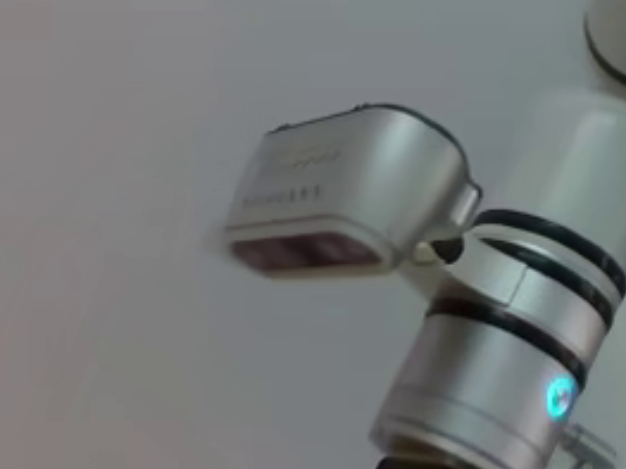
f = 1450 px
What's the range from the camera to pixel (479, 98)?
84.1 cm
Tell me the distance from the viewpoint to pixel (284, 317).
84.6 cm
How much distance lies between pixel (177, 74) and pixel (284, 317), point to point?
15.6 cm
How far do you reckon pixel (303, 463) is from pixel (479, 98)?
23.5 cm
